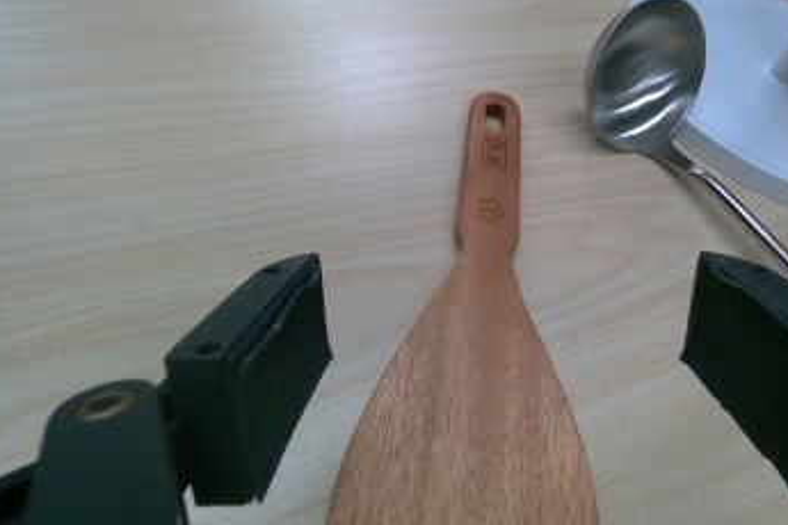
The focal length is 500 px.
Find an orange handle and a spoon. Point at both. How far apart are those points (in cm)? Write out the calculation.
Orange handle: pixel (487, 227), depth ≈ 19.1 cm
Spoon: pixel (645, 62), depth ≈ 22.9 cm
Difference in the image plane ≈ 10.9 cm
Depth difference = 22.9 - 19.1 = 3.8 cm
Distance = √(difference in the image plane² + depth difference²) = √(10.9² + 3.8²) = 11.5 cm
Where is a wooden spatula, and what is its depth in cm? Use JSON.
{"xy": [464, 455], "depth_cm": 14.3}
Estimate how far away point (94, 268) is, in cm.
16.1
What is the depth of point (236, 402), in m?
0.065
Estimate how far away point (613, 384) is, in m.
0.172
